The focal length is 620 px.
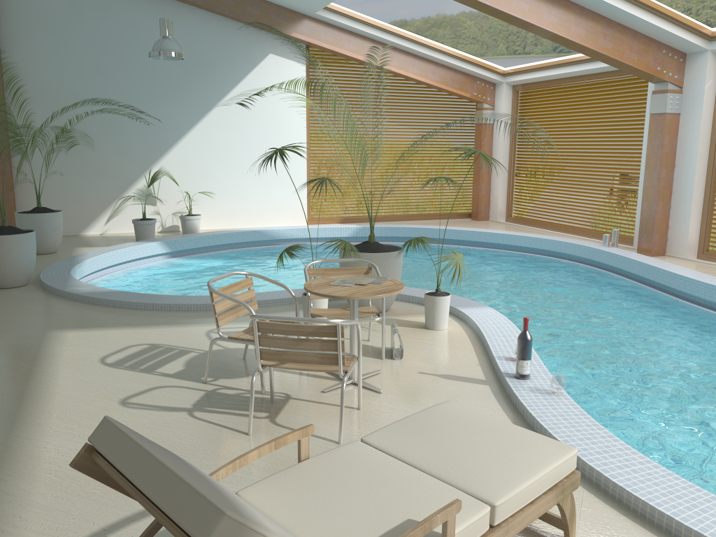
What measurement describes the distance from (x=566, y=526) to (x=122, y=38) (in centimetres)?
1126

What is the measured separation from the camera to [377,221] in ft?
45.5

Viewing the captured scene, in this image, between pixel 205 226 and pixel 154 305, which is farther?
pixel 205 226

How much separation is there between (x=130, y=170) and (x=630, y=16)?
873 cm

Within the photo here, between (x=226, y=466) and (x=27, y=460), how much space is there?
172 centimetres

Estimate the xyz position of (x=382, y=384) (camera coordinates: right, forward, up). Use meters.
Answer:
(0.18, 4.42, -0.83)

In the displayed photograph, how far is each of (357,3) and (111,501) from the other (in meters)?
19.1

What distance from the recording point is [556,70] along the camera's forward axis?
11931 mm

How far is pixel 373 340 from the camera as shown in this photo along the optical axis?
17.8 ft

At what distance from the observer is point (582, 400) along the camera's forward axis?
4.82m

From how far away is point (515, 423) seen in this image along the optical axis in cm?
382

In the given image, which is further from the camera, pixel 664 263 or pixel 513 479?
pixel 664 263

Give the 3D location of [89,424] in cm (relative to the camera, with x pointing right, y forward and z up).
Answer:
(-163, 377, -94)

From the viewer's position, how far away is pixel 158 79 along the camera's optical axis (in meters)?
11.5

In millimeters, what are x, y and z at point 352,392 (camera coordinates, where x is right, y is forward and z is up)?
(-36, 4278, -856)

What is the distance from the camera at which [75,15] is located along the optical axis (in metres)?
10.8

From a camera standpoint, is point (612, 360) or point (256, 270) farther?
point (256, 270)

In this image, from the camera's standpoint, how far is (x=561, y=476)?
2514mm

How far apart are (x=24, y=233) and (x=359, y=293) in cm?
502

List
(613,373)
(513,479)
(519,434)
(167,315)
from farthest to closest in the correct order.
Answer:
(167,315) → (613,373) → (519,434) → (513,479)

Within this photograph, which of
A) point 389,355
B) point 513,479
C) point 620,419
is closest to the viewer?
point 513,479

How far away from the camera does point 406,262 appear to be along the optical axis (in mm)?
10506

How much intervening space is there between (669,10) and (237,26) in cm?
748
